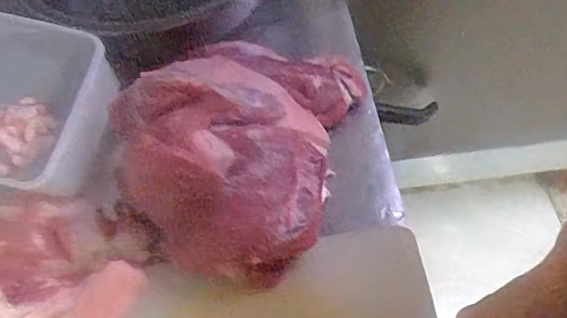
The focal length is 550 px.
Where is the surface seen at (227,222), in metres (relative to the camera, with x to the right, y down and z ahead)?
(-0.047, 0.053, 0.460)

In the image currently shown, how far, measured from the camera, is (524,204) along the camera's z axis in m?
1.42

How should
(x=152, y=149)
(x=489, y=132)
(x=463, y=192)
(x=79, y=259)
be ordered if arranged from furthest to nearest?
(x=463, y=192)
(x=489, y=132)
(x=79, y=259)
(x=152, y=149)

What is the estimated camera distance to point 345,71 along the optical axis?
61.0 centimetres

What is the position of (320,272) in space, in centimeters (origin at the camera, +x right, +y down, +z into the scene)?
(3.4, 10.3, 49.9)

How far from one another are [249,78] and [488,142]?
756mm

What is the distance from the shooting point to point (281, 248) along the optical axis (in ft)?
1.53

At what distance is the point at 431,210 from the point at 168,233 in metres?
1.06

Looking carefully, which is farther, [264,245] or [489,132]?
[489,132]

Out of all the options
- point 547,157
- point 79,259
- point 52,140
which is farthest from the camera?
point 547,157

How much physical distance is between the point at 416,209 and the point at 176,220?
104.5cm

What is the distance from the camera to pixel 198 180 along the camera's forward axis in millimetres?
460

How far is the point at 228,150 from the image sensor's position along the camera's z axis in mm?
474

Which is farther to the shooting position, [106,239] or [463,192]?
[463,192]

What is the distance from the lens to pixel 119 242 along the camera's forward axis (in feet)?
1.73

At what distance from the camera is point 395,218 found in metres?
0.54

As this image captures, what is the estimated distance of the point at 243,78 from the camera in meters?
0.55

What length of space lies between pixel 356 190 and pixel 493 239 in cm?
103.0

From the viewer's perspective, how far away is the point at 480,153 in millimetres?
1185

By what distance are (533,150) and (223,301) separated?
0.95 m

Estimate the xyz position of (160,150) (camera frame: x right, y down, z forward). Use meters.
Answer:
(-0.102, -0.007, 0.455)

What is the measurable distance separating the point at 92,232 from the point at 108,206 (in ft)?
0.16

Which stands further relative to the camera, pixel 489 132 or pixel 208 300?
pixel 489 132
